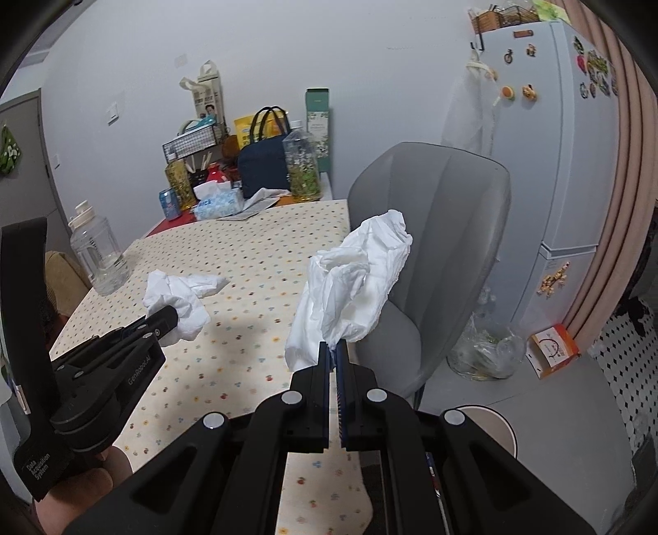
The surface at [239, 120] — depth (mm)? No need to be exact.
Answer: Close to 742 mm.
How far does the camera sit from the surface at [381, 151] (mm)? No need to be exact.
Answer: I'd estimate 975 mm.
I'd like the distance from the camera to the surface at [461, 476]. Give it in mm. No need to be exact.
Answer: I'd estimate 42 mm.
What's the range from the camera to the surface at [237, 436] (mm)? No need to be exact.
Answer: Depth: 66 mm.
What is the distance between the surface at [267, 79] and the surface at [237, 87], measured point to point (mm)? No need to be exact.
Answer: It comes to 131 mm.
